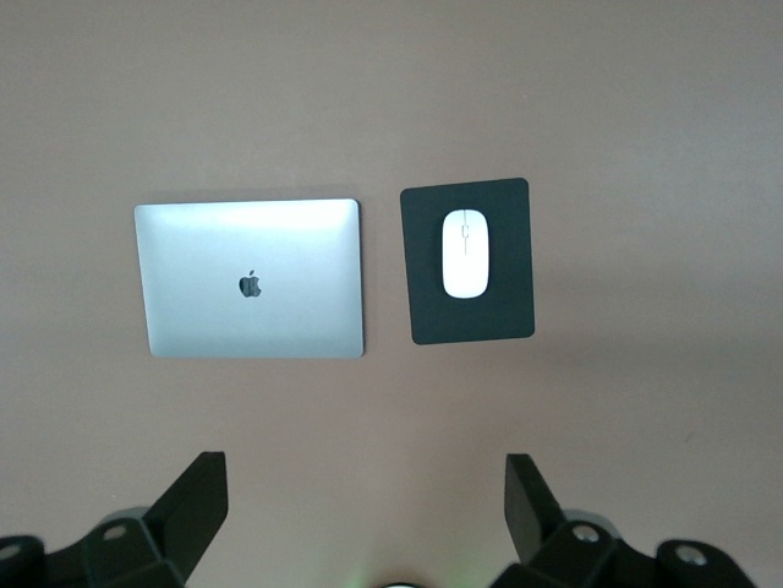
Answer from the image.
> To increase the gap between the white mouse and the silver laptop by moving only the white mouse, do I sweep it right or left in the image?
Right
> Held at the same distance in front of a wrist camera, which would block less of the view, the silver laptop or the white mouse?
The white mouse
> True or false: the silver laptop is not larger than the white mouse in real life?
False
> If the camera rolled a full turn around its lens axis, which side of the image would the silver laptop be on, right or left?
Left
